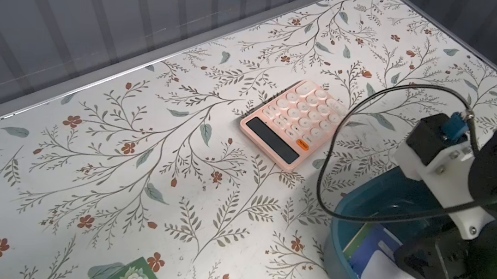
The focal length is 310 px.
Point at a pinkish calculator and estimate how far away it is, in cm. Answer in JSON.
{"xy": [289, 127], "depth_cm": 38.5}
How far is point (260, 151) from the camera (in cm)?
37.7
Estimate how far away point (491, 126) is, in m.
0.454
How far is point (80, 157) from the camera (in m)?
0.342
